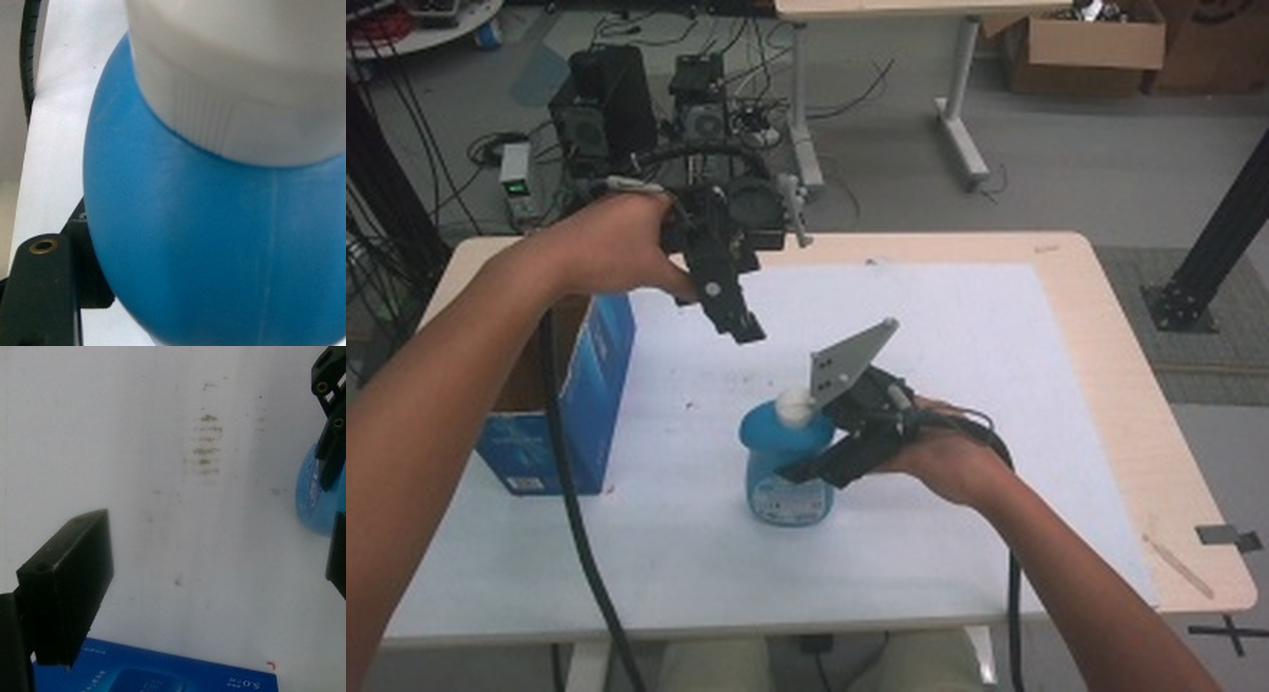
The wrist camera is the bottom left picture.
Depth estimate for the spot at pixel (117,667), please. Report lengths in centimetres. Roughly is fine.
=> 33 cm
What depth would a depth sensor at the camera report for the spot at pixel (162,659)? Report lengths in centimetres. Roughly is fine.
=> 35 cm
What's the z-distance of the spot at pixel (164,400) from the camera? Report lengths in centimetres. Roughly is fine.
=> 34 cm
Please tell me the depth of the spot at pixel (335,566) as seen from the camera. Report lengths in centimetres. Roughly is fine.
=> 10 cm
How far is the spot at pixel (42,362) from me, looking through this camera? Report lengths in centimetres. Roughly is fine.
=> 36 cm
How far are the spot at pixel (117,667) and the spot at pixel (6,644) from each other? Report lengths in centimetres. Roughly is fine.
=> 30 cm
what is distance between the spot at pixel (42,362) and the spot at pixel (335,566)
Report lengths in centimetres. Roughly is fine.
=> 39 cm
whats closer to the camera the spot at pixel (286,463) or the spot at pixel (6,644)
=> The spot at pixel (6,644)
